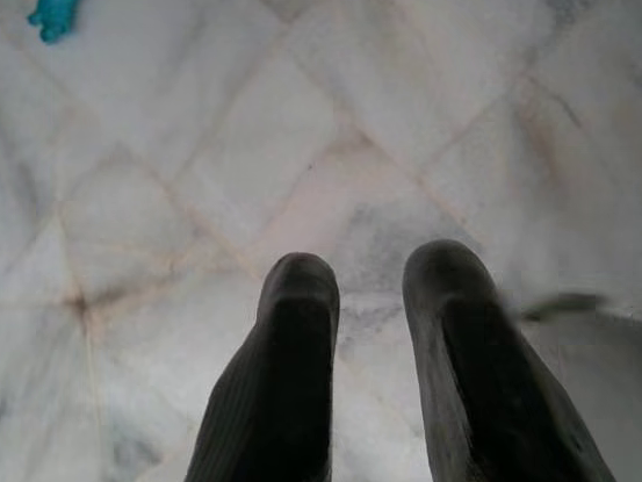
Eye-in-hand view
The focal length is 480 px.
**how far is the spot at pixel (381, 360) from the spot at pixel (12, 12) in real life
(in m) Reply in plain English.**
~0.77 m

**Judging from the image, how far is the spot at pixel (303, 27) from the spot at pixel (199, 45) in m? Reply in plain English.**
That's roughly 0.15 m.

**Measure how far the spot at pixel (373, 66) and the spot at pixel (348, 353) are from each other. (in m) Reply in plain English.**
Roughly 0.40 m.

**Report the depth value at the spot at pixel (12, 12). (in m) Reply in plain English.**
Maybe 0.76 m.

